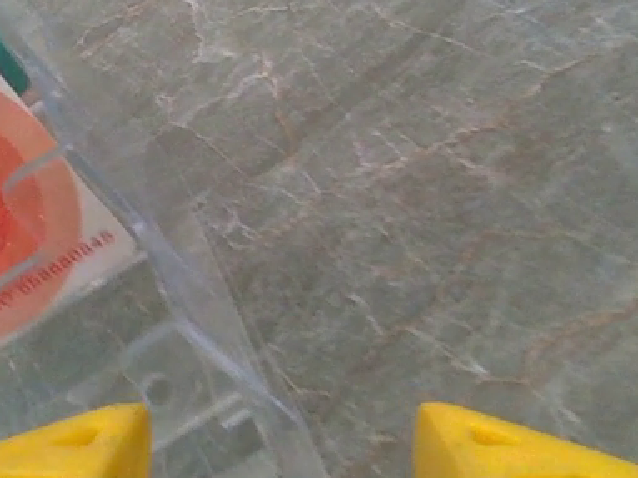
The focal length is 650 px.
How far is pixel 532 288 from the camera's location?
0.15m

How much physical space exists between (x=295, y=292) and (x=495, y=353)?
0.157ft

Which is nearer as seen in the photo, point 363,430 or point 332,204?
point 363,430

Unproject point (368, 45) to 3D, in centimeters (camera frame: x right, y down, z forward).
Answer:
(1.4, -5.6, 18.5)

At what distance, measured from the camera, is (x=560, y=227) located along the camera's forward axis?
0.491ft

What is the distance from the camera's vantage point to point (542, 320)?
0.467 feet

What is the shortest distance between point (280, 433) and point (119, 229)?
6.0cm

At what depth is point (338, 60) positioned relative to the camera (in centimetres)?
18.6

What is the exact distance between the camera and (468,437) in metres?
0.08

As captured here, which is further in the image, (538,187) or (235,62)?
(235,62)

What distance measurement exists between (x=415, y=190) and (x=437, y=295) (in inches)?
1.09

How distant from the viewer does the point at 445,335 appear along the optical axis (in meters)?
0.15

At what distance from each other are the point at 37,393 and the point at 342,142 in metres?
0.10

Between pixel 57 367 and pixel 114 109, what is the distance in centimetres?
8.2

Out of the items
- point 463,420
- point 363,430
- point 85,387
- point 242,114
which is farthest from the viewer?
point 242,114

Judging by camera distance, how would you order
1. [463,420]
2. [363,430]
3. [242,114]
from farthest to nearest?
[242,114], [363,430], [463,420]

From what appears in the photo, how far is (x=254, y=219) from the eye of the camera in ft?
0.56

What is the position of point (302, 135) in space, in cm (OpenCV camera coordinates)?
(-0.5, -2.9, 17.9)

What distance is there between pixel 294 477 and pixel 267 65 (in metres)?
0.12

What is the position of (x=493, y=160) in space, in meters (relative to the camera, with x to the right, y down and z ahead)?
(0.042, -0.019, 0.160)

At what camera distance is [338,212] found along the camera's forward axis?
16.6cm

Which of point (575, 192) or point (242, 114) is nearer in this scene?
point (575, 192)

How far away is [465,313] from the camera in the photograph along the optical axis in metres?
0.15
